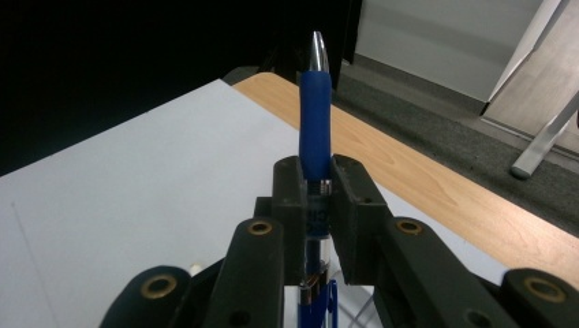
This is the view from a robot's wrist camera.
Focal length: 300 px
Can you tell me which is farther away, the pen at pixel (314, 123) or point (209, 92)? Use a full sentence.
When the pen at pixel (314, 123) and point (209, 92) are compared by camera distance, the farther is point (209, 92).
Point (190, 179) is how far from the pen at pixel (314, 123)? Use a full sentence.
The pen at pixel (314, 123) and point (190, 179) are 0.270 m apart.
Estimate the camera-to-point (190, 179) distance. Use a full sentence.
The distance from the camera to point (190, 179) is 0.333 m.
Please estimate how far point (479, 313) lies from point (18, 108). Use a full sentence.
The vector from point (479, 313) to point (18, 108) has a length of 1.028 m.
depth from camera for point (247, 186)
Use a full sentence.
Relative to the camera, point (247, 186) sits at a depth of 0.325 m.
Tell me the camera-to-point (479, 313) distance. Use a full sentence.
The range from the camera to point (479, 313) is 0.045 m.
